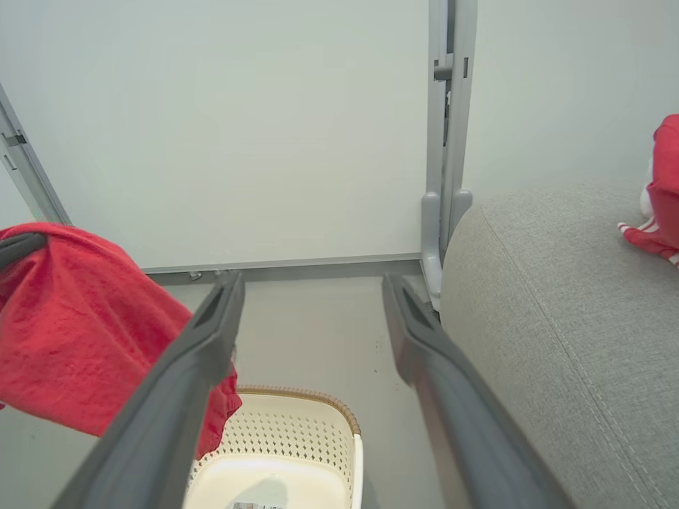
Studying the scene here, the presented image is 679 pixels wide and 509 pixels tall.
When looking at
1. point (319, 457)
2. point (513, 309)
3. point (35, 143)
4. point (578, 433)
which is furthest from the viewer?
point (35, 143)

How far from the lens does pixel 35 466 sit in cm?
56.1

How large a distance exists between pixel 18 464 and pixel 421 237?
950mm

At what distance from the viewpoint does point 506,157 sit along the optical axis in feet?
2.48

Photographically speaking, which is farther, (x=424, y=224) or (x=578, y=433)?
(x=424, y=224)

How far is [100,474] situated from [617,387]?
31.3 cm

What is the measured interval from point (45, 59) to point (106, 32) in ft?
0.56

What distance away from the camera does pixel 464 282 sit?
478mm

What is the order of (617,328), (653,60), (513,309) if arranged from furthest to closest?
(653,60)
(513,309)
(617,328)

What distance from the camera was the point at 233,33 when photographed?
2.138 ft

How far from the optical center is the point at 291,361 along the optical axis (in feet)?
2.38

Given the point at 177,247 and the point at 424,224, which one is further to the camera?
the point at 177,247

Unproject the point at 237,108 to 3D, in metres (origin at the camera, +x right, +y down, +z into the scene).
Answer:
(-0.220, -0.314, 0.725)

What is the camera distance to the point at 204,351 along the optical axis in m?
0.08

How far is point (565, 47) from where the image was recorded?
0.65 meters

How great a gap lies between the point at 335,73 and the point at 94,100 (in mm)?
546

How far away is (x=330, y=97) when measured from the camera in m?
0.71

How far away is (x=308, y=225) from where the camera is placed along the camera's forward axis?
86.6cm

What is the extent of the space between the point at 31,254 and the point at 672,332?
0.44 metres

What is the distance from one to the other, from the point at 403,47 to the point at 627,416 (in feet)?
2.15

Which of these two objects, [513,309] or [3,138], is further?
[3,138]

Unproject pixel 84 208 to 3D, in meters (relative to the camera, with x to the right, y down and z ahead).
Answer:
(-0.691, -0.126, 0.864)

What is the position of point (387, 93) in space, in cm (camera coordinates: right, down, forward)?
(9.5, -32.0, 70.4)
